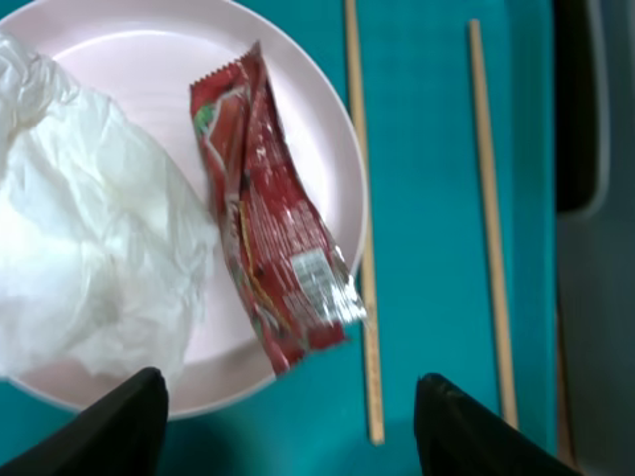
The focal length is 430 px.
Question: the surface at column 443, row 167 further than 0.1m from cam
Answer: yes

Question: Camera-to-surface at column 11, row 312 range? Report lengths in metres. Use a full sentence.
Answer: In this image, the depth of the surface at column 11, row 312 is roughly 0.161m.

Question: From this vantage point, how far off is the surface at column 1, row 195? Report lengths in metres. Use a full sentence.
Answer: The range from the camera to the surface at column 1, row 195 is 0.155m.

Question: Is the surface at column 515, row 243 nearer the camera than the surface at column 156, row 134, or is it the reverse? Use a full sentence.
Answer: Comparing the surface at column 515, row 243 and the surface at column 156, row 134, the smaller distance from the camera belongs to the surface at column 156, row 134.

Question: I'd like to know which is nearer the camera: the surface at column 602, row 76 or the surface at column 159, row 41. Use a full sentence.
Answer: Of the surface at column 602, row 76 and the surface at column 159, row 41, the shallower in depth is the surface at column 159, row 41.

Question: What is the direct line distance between the surface at column 443, row 167 and the surface at column 602, row 76? Report lengths in metres. Use a full sentence.
Answer: Going straight from the surface at column 443, row 167 to the surface at column 602, row 76 covers 0.089m.

